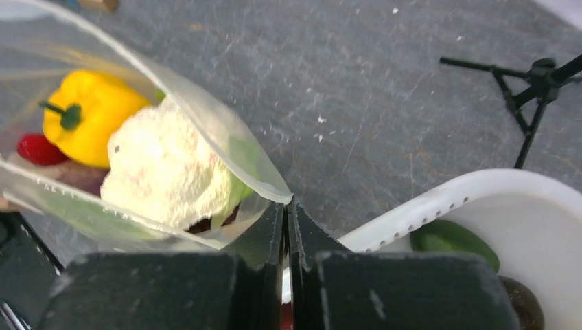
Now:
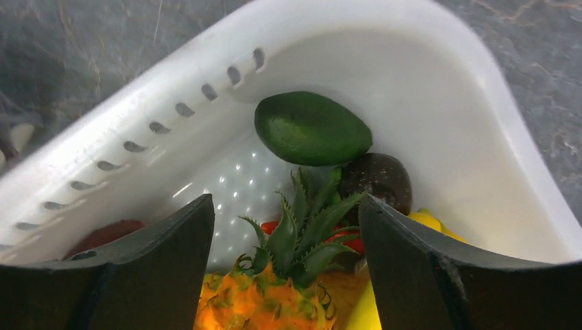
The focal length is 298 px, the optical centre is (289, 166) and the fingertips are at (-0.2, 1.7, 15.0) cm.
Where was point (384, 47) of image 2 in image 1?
[529, 201]
